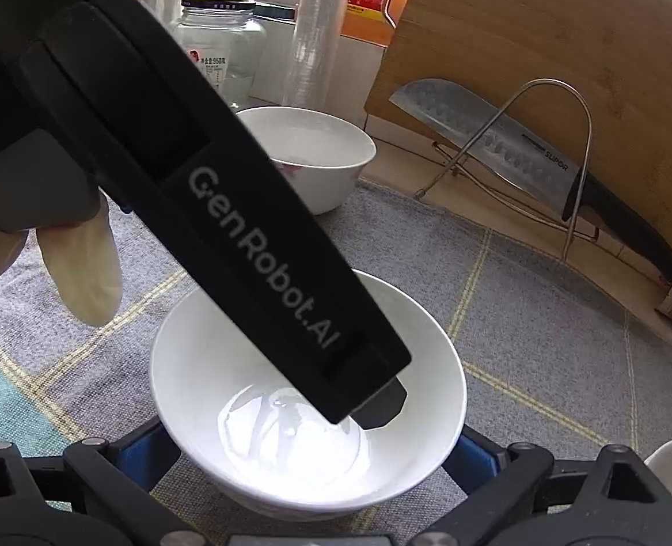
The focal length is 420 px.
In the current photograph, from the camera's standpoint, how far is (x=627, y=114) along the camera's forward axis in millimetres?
293

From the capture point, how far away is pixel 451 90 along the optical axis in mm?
340

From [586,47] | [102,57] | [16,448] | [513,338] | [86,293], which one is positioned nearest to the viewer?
[102,57]

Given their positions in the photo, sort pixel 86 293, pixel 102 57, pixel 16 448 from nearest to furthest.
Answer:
pixel 102 57, pixel 16 448, pixel 86 293

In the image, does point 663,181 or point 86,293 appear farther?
point 663,181

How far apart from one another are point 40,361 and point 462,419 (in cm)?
19.3

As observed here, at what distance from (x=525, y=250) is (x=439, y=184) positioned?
0.372 feet

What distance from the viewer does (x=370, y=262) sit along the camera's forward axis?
0.291 metres

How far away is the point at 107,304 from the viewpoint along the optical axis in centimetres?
9.4

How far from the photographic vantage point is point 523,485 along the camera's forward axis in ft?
0.236

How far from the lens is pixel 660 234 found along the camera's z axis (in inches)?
11.94

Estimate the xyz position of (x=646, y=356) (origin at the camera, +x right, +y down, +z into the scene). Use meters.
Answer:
(0.263, 0.061, 0.286)

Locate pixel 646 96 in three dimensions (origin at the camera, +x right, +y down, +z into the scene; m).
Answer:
(0.274, -0.164, 0.282)

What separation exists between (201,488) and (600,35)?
17.21 inches

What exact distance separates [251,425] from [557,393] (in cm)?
19.6

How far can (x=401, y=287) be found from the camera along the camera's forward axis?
276mm

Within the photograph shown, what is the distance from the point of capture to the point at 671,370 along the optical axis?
11.15 inches

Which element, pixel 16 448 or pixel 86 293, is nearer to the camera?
pixel 16 448

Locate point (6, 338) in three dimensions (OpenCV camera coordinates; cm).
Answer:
(-17.4, 3.0, 17.6)

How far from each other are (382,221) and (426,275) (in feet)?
0.200

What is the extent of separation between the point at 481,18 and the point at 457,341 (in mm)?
284

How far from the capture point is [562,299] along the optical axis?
313 millimetres

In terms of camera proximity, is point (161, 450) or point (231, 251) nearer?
point (231, 251)
